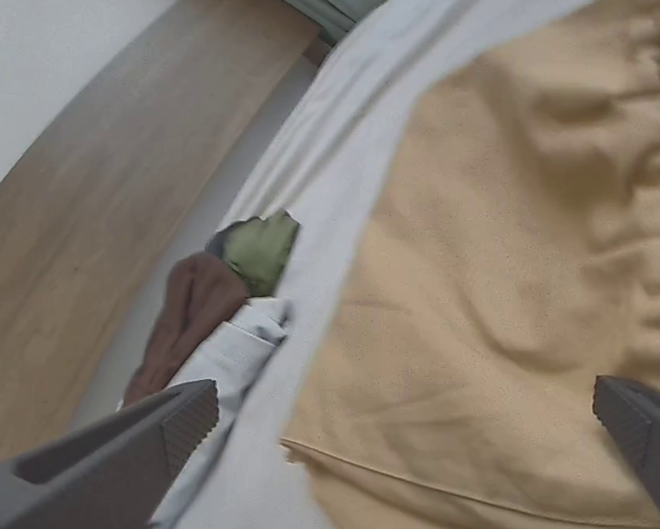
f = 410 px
<question>The point at (x=554, y=6) and the point at (x=191, y=106): which is further from the camera?
[A] the point at (x=191, y=106) [B] the point at (x=554, y=6)</question>
<answer>A</answer>
<question>nearer the camera? the point at (x=450, y=332) or the point at (x=402, y=246)
[A] the point at (x=402, y=246) [B] the point at (x=450, y=332)</question>
<answer>B</answer>
<question>Nearer to camera: the point at (x=545, y=103), or the point at (x=184, y=137)?
[A] the point at (x=184, y=137) [B] the point at (x=545, y=103)</question>
<answer>B</answer>
<question>If you measured straight from the point at (x=545, y=103) to the point at (x=450, y=332) with a ruler, what would you get?
[A] 16 centimeters [B] 9 centimeters</question>
<answer>B</answer>
<question>Say the depth of the point at (x=194, y=216).
[A] 98 centimeters [B] 40 centimeters [C] 152 centimeters [D] 63 centimeters</question>
<answer>A</answer>
<question>Not the pixel distance, the real one: how far is the point at (x=554, y=6) from the point at (x=194, y=216)?
[A] 90 centimeters [B] 190 centimeters</question>
<answer>A</answer>
